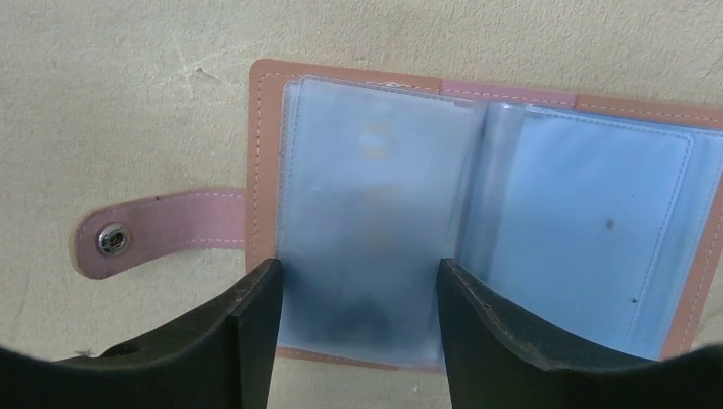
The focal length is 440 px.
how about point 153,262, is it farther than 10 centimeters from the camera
Yep.
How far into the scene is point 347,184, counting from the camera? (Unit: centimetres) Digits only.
14.4
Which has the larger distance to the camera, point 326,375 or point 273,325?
point 326,375
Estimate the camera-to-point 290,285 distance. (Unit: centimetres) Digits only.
15.3
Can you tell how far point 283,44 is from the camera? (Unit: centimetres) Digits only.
13.9
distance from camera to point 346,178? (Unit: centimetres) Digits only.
14.3
